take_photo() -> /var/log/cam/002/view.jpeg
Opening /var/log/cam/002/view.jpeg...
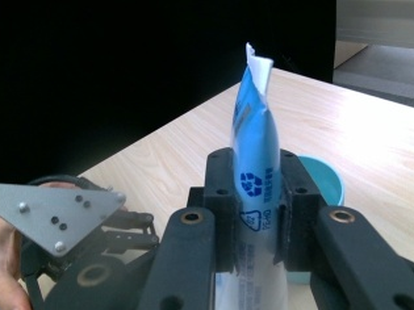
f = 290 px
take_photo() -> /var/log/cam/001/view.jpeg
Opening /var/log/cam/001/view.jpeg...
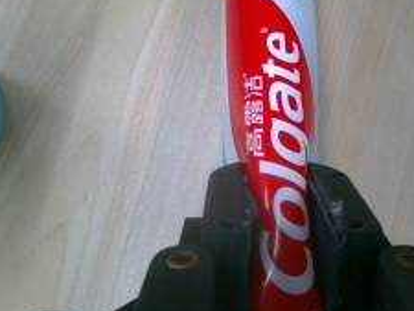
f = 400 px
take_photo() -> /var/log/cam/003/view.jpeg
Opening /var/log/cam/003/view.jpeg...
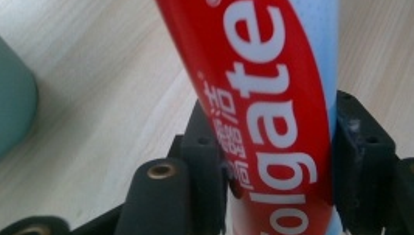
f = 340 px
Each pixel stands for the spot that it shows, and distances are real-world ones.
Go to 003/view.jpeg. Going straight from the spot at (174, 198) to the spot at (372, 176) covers 4.4 cm.
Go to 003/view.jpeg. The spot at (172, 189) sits 6.8 cm from the camera.
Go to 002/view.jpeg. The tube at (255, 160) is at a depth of 7.8 cm.
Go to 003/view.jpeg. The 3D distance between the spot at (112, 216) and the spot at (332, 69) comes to 5.6 cm.
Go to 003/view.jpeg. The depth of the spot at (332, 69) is 7.1 cm.
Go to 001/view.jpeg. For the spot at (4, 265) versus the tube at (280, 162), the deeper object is the spot at (4, 265).
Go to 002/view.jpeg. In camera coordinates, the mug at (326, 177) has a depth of 25.3 cm.
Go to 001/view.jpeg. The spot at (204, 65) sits 17.8 cm from the camera.
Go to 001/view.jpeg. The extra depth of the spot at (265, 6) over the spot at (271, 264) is 3.1 cm.
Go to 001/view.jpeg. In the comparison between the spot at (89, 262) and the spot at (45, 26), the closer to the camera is the spot at (89, 262).
